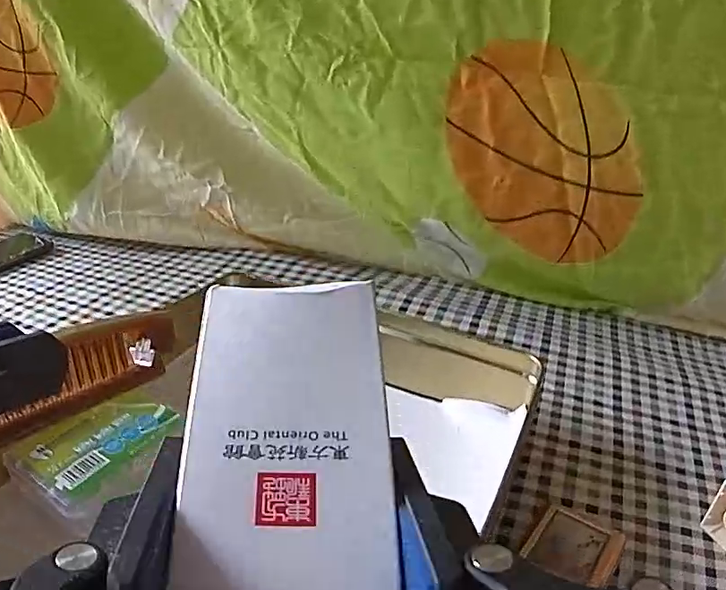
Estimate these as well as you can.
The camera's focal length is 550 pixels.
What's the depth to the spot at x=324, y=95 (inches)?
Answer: Around 15.9 inches.
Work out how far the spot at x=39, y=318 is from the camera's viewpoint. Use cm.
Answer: Around 37.0 centimeters.
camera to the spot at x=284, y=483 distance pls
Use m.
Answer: Around 0.095 meters.
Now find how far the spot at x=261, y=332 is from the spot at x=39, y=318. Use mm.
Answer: Around 337 millimeters.
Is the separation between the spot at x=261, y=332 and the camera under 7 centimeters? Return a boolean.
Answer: False
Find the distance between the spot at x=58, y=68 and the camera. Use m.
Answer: Around 0.447 meters.
